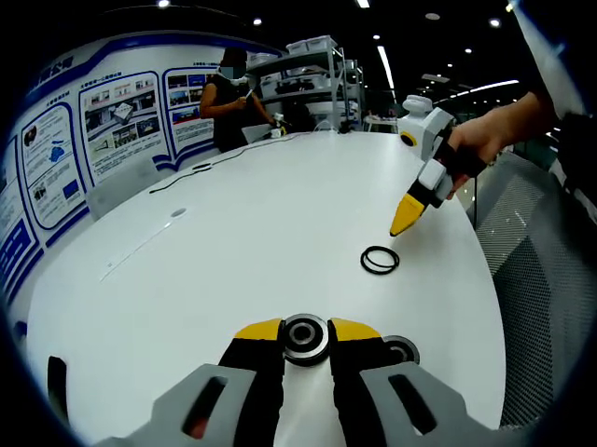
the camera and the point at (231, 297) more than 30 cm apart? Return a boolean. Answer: False
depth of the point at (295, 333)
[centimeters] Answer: Roughly 13.6 cm
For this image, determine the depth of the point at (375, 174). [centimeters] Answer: Roughly 47.3 cm
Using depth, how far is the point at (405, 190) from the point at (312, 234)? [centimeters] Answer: Roughly 24.7 cm
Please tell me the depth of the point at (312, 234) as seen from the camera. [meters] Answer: Roughly 0.280 m
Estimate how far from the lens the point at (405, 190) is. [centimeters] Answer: Roughly 38.1 cm
